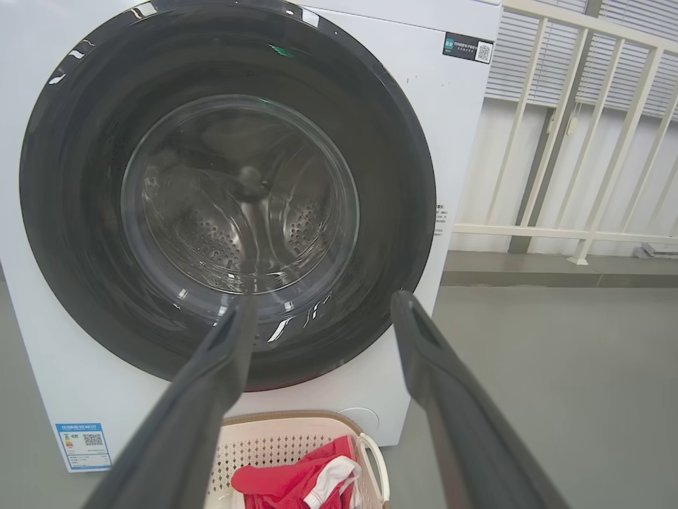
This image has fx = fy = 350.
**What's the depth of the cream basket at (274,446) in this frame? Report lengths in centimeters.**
57.6 centimeters

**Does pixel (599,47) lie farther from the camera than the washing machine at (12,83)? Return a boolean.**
True

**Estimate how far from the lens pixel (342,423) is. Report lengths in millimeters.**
576 millimeters

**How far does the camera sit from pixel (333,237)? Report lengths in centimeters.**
51.9 centimeters

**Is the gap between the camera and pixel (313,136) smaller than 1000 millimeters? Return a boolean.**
True

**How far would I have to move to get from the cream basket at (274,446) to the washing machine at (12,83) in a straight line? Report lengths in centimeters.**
61.6 centimeters

